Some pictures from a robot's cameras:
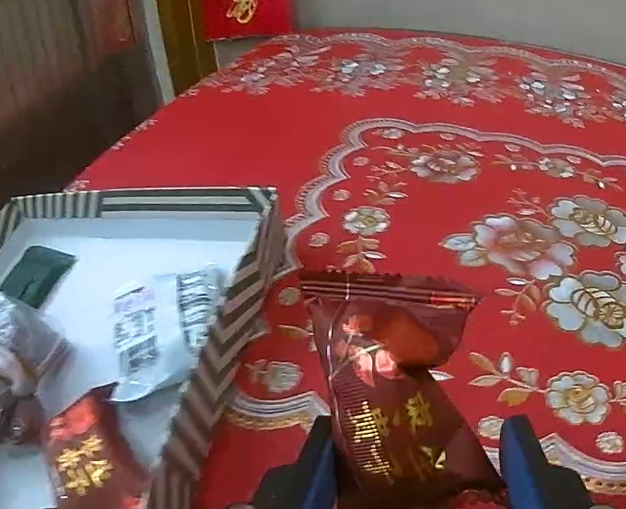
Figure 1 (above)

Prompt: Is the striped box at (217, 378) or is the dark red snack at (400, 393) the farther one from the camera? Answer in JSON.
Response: {"result": "striped box"}

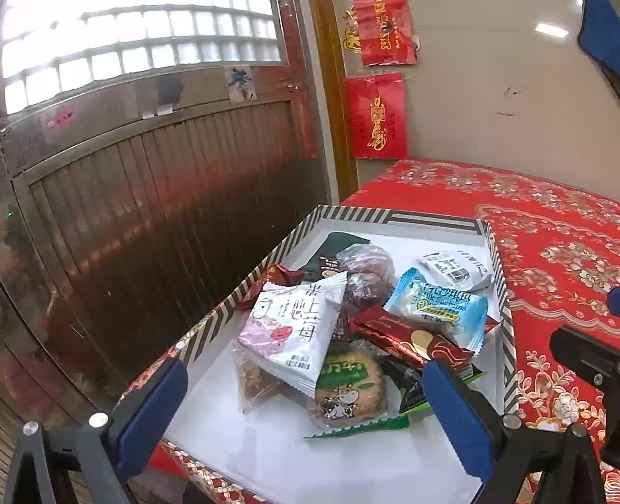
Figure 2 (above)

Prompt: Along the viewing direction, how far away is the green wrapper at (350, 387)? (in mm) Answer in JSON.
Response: {"result_mm": 152}

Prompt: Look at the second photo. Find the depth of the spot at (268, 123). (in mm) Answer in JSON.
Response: {"result_mm": 597}

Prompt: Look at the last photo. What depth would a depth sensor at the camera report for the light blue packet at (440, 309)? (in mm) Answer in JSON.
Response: {"result_mm": 171}

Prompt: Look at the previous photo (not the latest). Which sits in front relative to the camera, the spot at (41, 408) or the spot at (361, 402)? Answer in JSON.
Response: {"result": "spot at (361, 402)"}

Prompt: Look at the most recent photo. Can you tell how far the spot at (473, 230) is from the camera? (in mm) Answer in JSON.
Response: {"result_mm": 298}

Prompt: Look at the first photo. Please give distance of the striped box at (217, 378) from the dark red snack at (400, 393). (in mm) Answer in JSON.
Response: {"result_mm": 100}

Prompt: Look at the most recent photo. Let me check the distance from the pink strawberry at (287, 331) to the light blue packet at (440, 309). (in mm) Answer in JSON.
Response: {"result_mm": 101}

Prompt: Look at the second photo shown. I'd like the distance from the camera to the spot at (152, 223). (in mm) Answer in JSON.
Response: {"result_mm": 409}

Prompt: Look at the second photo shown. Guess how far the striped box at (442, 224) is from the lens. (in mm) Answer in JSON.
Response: {"result_mm": 314}

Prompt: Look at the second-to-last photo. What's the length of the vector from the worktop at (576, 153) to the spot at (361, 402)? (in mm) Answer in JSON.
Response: {"result_mm": 310}

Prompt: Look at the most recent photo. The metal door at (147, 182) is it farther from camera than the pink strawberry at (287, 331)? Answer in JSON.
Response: {"result": true}

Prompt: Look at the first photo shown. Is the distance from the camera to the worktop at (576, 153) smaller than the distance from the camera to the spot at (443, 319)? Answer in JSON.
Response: {"result": false}

